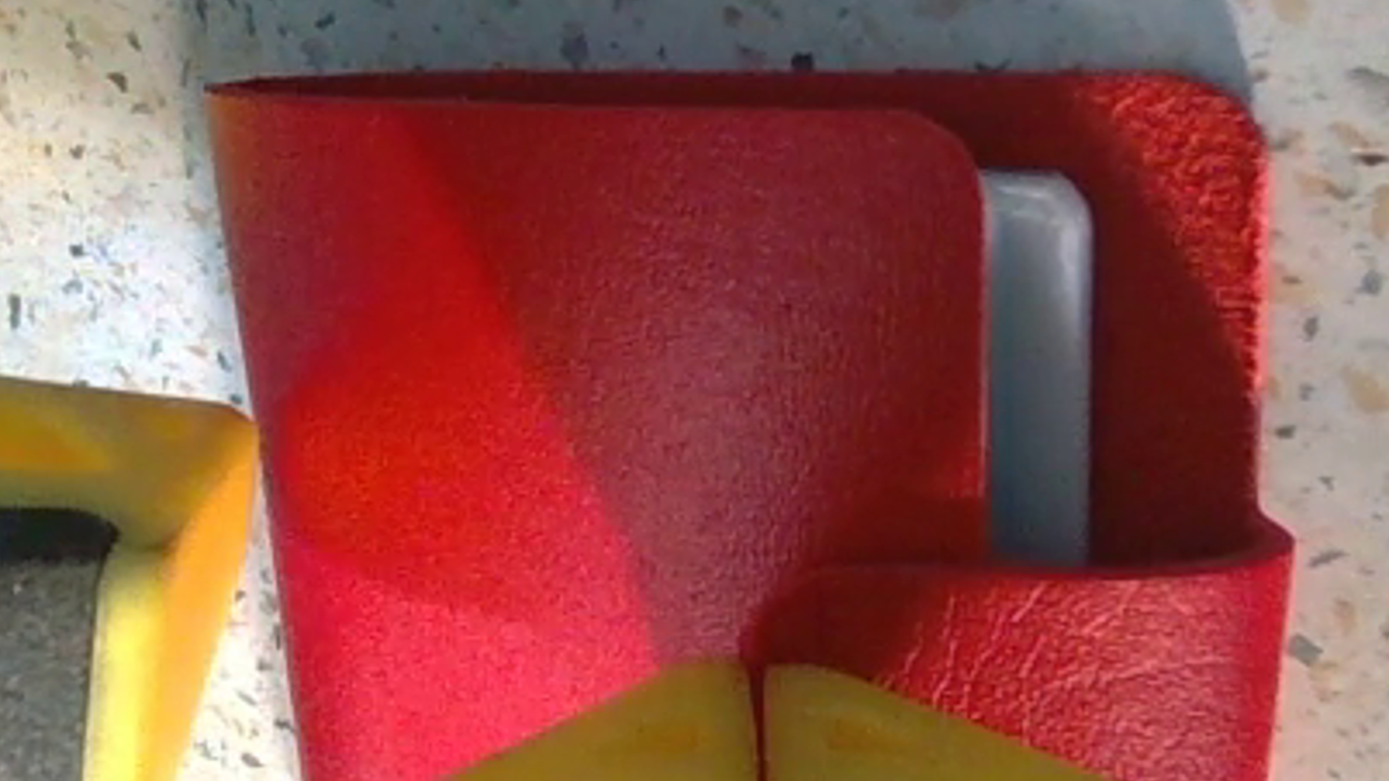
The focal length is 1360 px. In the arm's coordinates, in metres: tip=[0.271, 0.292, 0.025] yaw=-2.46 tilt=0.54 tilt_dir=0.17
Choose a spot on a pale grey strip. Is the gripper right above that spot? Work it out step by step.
Pale grey strip: at (1038, 361)
Where the gripper would land: (866, 629)
Offset right in the picture: about 0.015 m
Offset up in the picture: about 0.026 m
Picture right, in the arm's axes = (cos(yaw), sin(yaw)) = (cos(-2.46), sin(-2.46)) = (-0.777, -0.630)
Picture up, in the arm's axes = (-sin(yaw), cos(yaw)) = (0.630, -0.777)
Move = offset right * picture right + offset up * picture up = 0.015 * (-0.777, -0.630) + 0.026 * (0.630, -0.777) = (0.005, -0.030) m
Goal = tip + move = (0.271, 0.292) + (0.005, -0.030) = (0.276, 0.262) m
Length of the move = sqrt(0.005^2 + (-0.030)^2) = 0.030 m
Lined up (within 0.02 m)? 0.030 >= 0.02, so no
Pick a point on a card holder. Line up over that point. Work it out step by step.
Card holder: at (606, 395)
Where the gripper would land: (866, 629)
Offset right in the picture: about -0.015 m
Offset up in the picture: about 0.021 m
Picture right, in the arm's axes = (cos(yaw), sin(yaw)) = (cos(-2.46), sin(-2.46)) = (-0.777, -0.630)
Picture up, in the arm's axes = (-sin(yaw), cos(yaw)) = (0.630, -0.777)
Move = offset right * picture right + offset up * picture up = -0.015 * (-0.777, -0.630) + 0.021 * (0.630, -0.777) = (0.025, -0.007) m
Goal = tip + move = (0.271, 0.292) + (0.025, -0.007) = (0.296, 0.285) m
Length of the move = sqrt(0.025^2 + (-0.007)^2) = 0.026 m
Lined up to begin with (within 0.02 m)? 0.026 >= 0.02, so no
